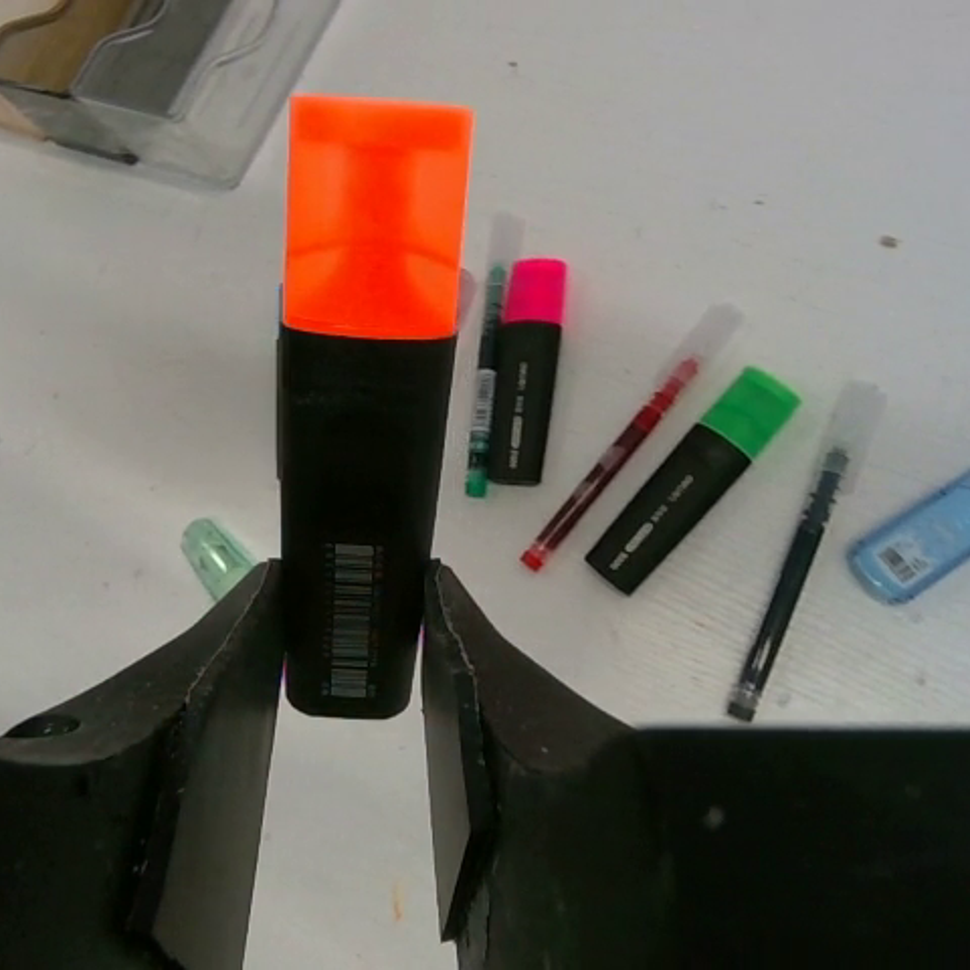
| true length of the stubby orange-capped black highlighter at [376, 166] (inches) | 4.0 |
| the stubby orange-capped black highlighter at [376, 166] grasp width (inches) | 1.0 |
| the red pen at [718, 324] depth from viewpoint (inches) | 13.5 |
